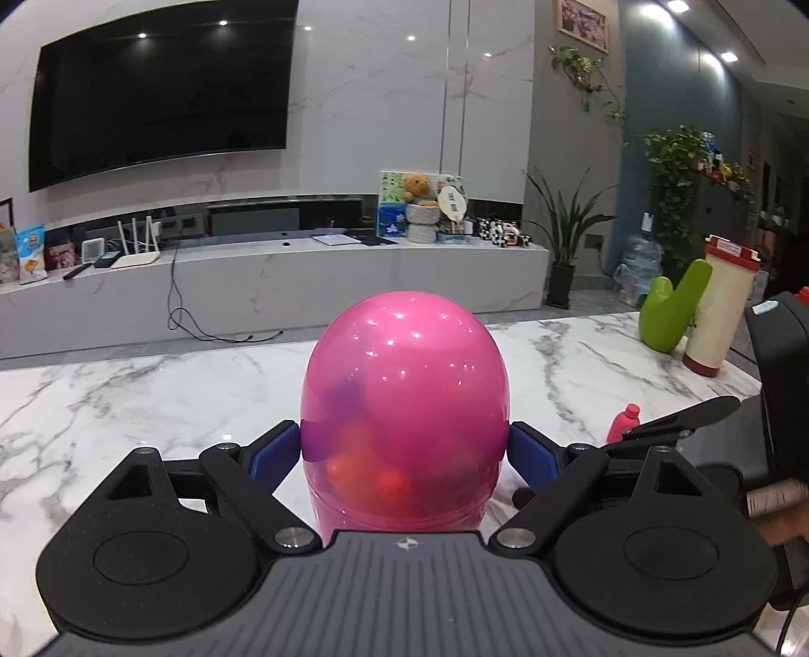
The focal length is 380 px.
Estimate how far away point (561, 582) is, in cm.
4.7
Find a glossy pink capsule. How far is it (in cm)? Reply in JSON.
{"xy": [405, 394], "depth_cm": 10.7}
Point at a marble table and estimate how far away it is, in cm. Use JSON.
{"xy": [152, 405], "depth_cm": 29.9}
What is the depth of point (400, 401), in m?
0.106
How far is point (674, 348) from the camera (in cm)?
48.8
